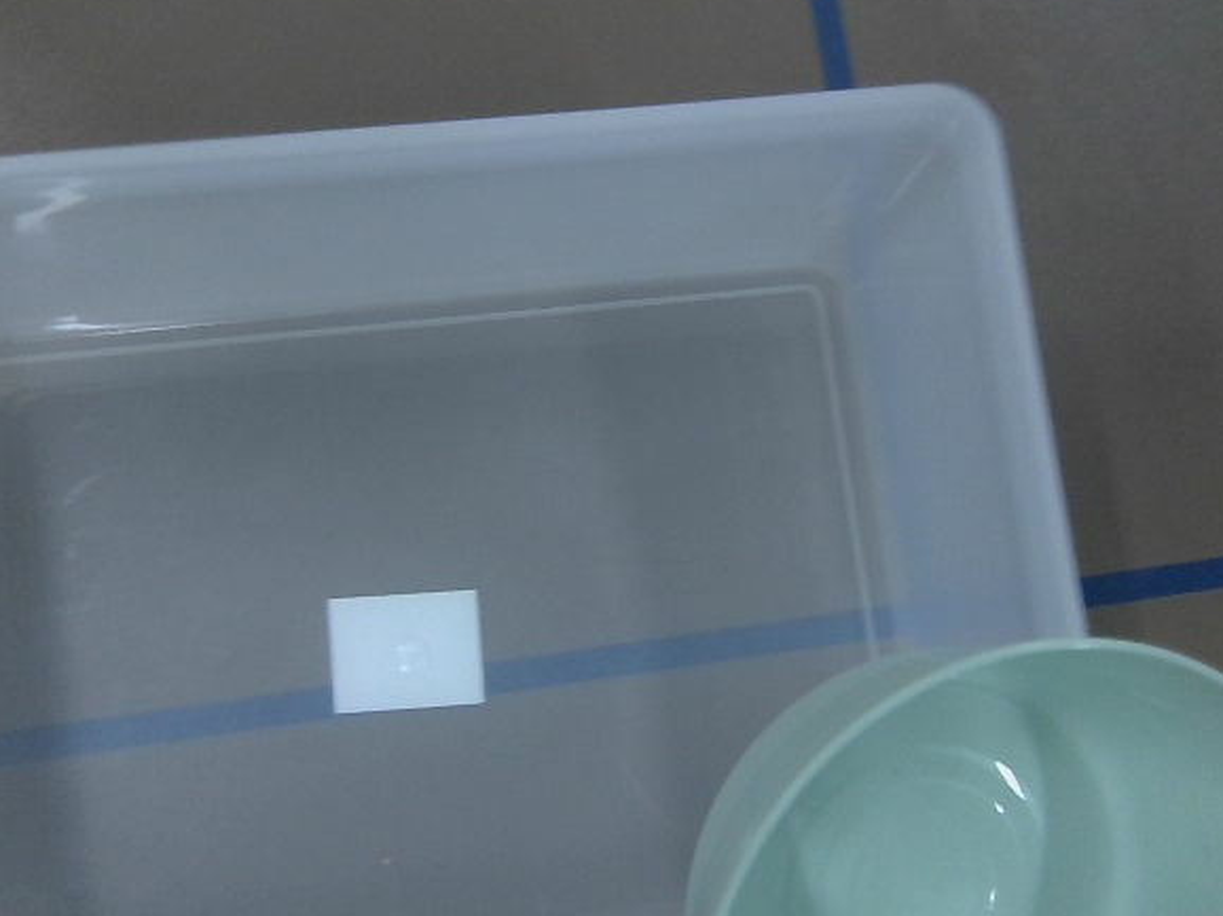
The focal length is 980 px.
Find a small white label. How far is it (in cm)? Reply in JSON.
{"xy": [403, 650], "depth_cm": 29.4}
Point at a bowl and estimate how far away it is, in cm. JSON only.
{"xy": [1042, 819], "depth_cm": 21.9}
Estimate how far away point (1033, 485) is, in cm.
25.7
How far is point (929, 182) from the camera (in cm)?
26.3
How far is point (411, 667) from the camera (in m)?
0.294
